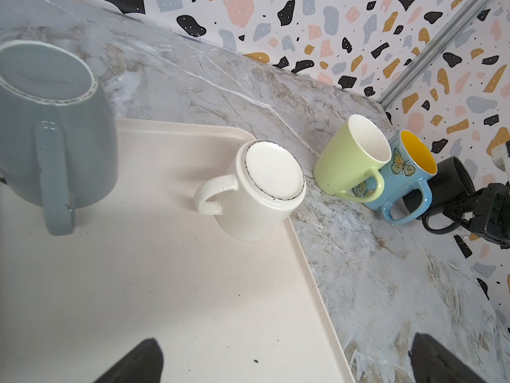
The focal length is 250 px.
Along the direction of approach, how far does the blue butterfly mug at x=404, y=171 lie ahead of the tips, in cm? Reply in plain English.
To be level with the blue butterfly mug at x=404, y=171, the gripper must still advance 30 centimeters.

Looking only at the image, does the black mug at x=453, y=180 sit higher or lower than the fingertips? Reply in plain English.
In the image, the black mug at x=453, y=180 appears higher than the fingertips.

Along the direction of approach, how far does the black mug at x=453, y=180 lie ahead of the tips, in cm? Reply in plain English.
To be level with the black mug at x=453, y=180, the gripper must still advance 32 centimeters.

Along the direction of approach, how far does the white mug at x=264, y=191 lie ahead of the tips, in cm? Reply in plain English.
To be level with the white mug at x=264, y=191, the gripper must still advance 16 centimeters.

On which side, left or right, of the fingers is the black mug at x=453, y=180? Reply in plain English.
The side of the gripper that the black mug at x=453, y=180 is on is the right.

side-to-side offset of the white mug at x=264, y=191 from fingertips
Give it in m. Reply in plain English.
The left-right offset of the white mug at x=264, y=191 with respect to the end effector is 0.02 meters left.

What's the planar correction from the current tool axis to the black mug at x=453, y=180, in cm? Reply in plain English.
Aligning the claw with the black mug at x=453, y=180 in the end effector's frame takes 27 centimeters right and 6 centimeters down.

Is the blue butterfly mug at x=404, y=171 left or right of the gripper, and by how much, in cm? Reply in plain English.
To line the gripper up with the blue butterfly mug at x=404, y=171, it needs to move 18 centimeters right.

